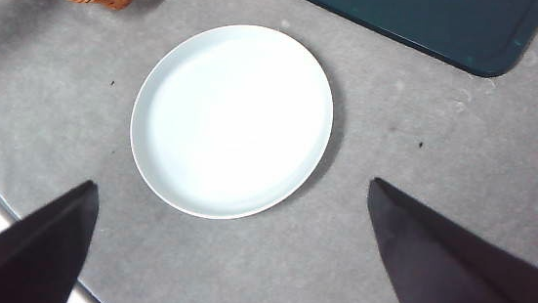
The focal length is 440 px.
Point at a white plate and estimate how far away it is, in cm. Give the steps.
Pixel: (230, 125)
Edges: (131, 122), (331, 122)
Size in pixels = 331 - 131 = 200 px
Actual size ≈ 18.4 cm
Depth = focal length × actual size / size in pixels = 440 × 18.4 / 200 = 40.5 cm
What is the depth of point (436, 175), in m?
0.346
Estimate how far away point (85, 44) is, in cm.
49.7
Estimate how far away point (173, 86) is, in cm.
43.6
